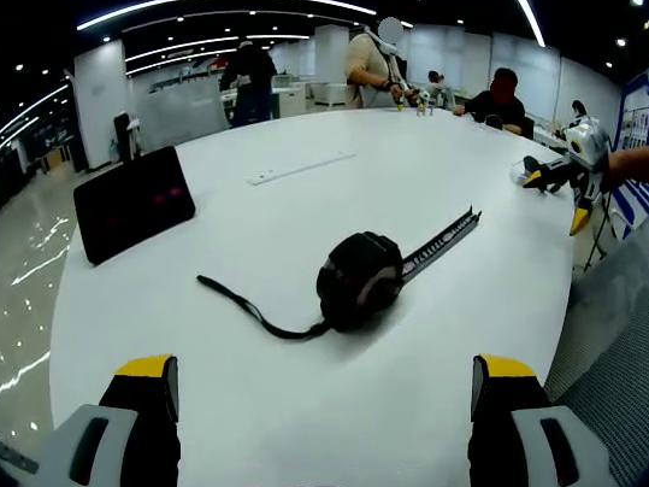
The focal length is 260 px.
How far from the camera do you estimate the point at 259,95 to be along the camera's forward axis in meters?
2.418

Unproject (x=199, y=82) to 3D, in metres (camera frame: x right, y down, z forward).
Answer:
(-0.665, -0.837, 1.025)

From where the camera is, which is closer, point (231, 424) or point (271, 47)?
point (231, 424)

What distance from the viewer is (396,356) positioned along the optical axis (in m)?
0.226

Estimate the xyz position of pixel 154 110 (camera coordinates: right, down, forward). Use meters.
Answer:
(-0.852, -0.656, 0.934)

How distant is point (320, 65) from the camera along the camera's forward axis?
5192 millimetres

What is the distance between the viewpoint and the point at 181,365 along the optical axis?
210mm

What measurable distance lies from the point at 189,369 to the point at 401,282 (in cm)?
24.1

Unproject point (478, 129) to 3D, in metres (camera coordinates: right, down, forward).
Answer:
(0.937, -0.699, 1.242)

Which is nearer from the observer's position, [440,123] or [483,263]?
[483,263]

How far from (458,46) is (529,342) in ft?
21.252

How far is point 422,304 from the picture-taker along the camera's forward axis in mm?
278

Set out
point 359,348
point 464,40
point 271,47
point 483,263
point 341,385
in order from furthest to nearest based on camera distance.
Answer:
1. point 271,47
2. point 464,40
3. point 483,263
4. point 359,348
5. point 341,385

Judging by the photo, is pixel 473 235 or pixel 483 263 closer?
pixel 483 263

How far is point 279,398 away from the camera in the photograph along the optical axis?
0.195 metres

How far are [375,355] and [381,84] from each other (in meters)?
1.506

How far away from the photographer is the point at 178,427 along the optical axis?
0.519ft

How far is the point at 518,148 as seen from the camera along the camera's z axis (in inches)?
38.84

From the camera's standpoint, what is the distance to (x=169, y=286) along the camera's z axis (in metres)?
0.296

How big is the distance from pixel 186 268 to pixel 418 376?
1.055 ft

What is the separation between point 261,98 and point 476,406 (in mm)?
3003

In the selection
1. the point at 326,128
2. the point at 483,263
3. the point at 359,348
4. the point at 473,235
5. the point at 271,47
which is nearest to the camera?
the point at 359,348

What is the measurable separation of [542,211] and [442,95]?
5031mm
